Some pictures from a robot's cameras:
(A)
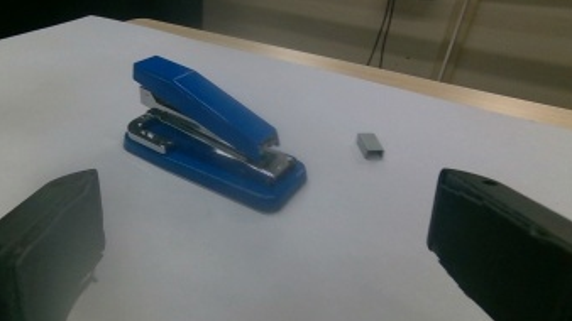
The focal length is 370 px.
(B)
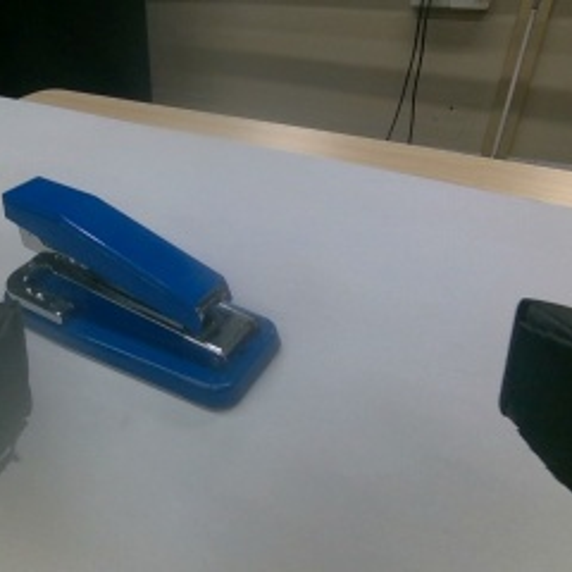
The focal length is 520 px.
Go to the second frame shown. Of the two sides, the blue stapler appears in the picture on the left.
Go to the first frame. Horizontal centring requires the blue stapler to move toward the right.
